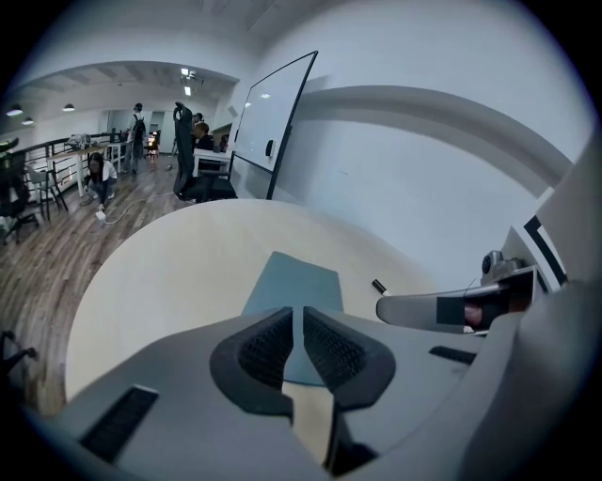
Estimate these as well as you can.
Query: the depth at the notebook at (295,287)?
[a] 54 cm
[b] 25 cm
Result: b
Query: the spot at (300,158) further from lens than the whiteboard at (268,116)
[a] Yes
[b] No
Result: a
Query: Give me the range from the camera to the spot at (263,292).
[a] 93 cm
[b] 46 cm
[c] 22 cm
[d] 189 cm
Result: c
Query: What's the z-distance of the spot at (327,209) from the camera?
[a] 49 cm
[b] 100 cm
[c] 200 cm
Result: b
